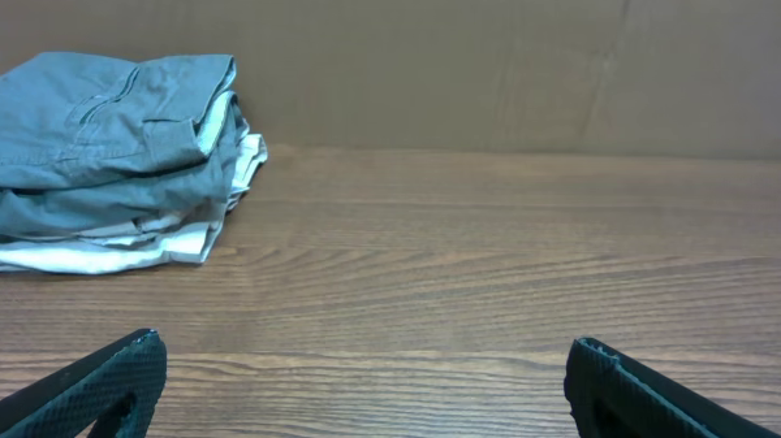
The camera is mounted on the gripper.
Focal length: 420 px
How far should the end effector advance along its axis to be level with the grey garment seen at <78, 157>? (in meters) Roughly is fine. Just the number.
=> 0.25
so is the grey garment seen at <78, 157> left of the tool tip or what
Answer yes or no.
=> yes
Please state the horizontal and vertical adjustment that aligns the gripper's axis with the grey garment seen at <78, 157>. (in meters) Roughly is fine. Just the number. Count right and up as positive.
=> -0.23, -0.04
